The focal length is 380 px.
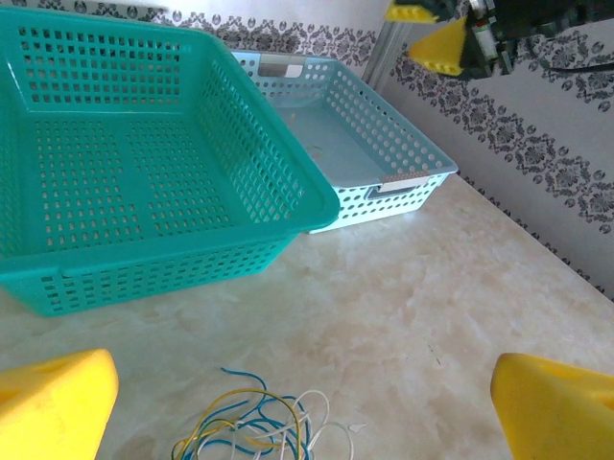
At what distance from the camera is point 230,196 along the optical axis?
1.387 ft

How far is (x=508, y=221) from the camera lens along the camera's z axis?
580mm

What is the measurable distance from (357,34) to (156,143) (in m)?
0.470

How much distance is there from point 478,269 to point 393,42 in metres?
0.505

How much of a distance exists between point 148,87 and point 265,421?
1.367 feet

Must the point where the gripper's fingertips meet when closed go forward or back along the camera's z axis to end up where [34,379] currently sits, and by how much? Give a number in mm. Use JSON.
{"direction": "back", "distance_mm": 19}

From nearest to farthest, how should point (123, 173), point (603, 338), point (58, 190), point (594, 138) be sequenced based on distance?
point (58, 190), point (123, 173), point (603, 338), point (594, 138)

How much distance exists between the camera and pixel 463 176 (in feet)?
2.348

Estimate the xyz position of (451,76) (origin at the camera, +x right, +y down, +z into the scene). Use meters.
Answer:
(0.148, -0.155, 0.368)

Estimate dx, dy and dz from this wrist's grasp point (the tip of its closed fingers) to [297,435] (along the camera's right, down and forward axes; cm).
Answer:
(-0.3, 11.2, 17.7)

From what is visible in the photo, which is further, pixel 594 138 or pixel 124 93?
pixel 594 138

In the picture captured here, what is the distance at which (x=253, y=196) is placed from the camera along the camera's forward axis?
39.3cm

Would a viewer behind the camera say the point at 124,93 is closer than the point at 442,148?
Yes

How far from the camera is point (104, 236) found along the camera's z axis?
0.341 meters

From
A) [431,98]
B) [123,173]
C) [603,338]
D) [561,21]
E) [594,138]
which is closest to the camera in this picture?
[561,21]

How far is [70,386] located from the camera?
0.078 meters

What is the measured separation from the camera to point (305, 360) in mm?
318

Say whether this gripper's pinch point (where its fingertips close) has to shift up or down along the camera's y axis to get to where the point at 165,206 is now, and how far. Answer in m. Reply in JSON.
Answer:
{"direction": "up", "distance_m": 0.062}

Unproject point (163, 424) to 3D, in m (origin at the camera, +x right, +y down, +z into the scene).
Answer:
(-0.093, 0.130, 0.254)

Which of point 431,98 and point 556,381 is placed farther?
point 431,98

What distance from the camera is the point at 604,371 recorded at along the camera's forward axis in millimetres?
412

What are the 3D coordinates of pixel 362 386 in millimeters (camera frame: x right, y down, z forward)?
(52, 129, 316)

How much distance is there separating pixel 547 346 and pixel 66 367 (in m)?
0.474

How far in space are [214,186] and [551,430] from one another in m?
0.399

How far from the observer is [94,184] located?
0.380 m

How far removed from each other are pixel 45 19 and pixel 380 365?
48.2 cm

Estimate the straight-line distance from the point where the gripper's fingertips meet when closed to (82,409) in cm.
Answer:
5.0
